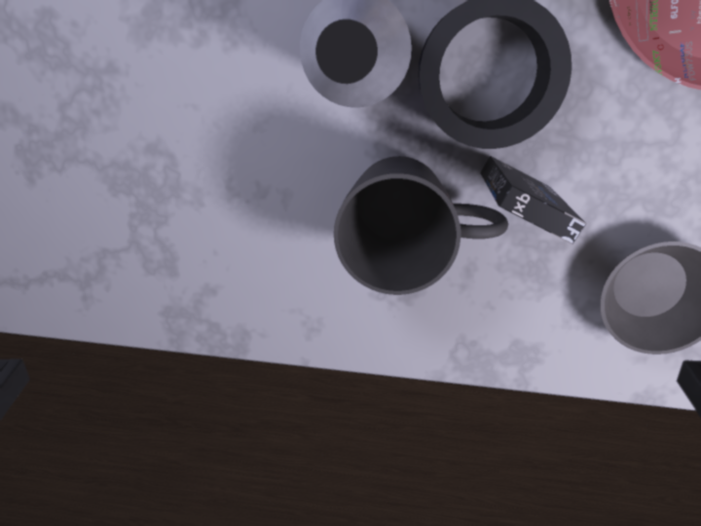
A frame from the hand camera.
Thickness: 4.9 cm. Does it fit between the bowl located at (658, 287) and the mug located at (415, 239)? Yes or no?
yes

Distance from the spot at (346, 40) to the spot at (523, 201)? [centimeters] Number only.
16.4

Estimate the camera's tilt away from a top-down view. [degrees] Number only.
21

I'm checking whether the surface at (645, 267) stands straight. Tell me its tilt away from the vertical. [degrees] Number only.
90

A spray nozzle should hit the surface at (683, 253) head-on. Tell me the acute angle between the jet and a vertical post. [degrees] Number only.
61

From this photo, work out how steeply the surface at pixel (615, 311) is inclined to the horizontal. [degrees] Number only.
59

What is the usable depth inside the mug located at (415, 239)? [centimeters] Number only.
9.7

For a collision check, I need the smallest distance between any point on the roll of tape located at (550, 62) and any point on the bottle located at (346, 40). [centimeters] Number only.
0.9

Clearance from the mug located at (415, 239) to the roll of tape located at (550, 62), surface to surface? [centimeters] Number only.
2.9

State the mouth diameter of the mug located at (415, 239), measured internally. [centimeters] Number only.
8.1

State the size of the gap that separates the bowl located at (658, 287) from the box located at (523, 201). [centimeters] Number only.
6.9

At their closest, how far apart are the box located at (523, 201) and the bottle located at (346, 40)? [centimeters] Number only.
9.6

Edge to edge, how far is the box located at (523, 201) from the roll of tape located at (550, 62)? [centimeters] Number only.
1.3

